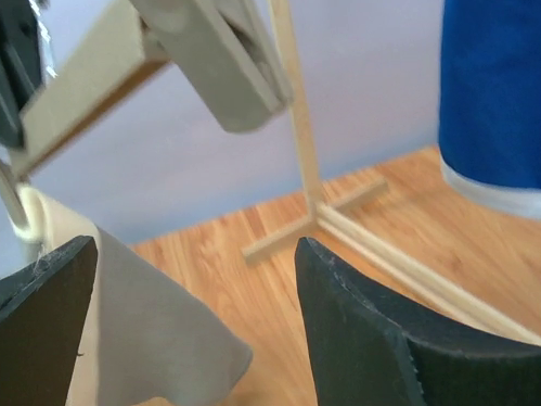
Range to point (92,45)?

15.6 centimetres

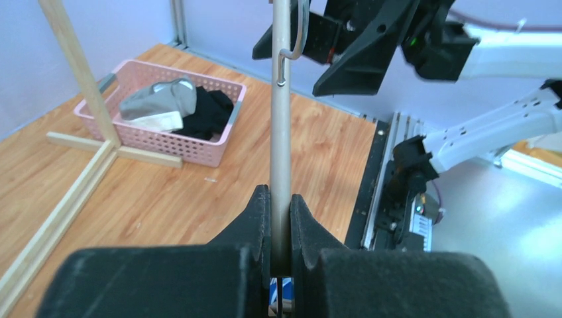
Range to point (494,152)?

77.3 centimetres

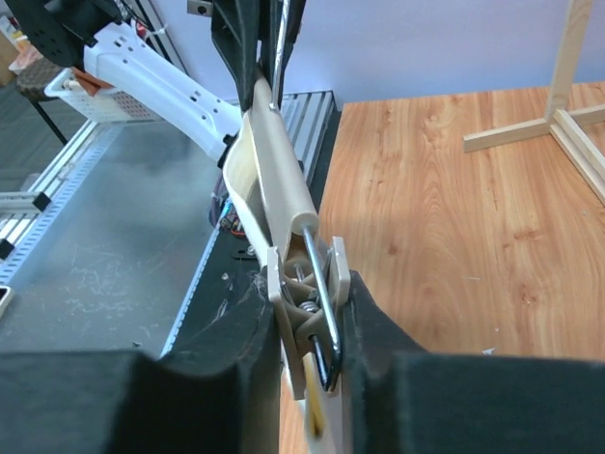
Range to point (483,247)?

50.7 centimetres

